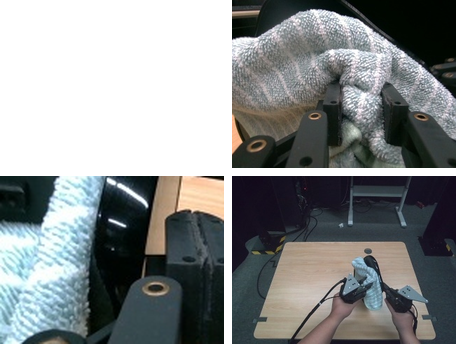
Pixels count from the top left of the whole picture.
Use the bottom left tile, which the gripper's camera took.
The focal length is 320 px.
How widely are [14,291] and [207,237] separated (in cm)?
6.1

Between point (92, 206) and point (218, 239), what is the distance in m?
0.040

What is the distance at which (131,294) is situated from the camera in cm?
7.2

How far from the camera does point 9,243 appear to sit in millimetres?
110

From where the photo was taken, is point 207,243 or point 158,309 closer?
point 158,309

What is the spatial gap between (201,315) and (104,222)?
0.042 metres

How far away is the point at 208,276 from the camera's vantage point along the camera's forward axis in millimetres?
80

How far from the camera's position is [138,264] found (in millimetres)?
91

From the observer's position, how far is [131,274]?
0.091 metres

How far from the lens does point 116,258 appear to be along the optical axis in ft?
0.294

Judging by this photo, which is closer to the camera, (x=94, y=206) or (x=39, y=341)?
(x=39, y=341)

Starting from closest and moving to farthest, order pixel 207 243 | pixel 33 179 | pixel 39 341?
pixel 39 341
pixel 207 243
pixel 33 179

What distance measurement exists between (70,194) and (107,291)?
3.0 cm

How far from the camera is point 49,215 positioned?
9.8cm

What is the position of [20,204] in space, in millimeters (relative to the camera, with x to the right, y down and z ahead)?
(-30, -19, 113)

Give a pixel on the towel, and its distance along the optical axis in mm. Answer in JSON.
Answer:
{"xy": [52, 245], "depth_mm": 94}

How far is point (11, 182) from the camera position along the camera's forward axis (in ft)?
0.361

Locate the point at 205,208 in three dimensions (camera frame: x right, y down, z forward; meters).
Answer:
(0.142, -0.078, 0.470)
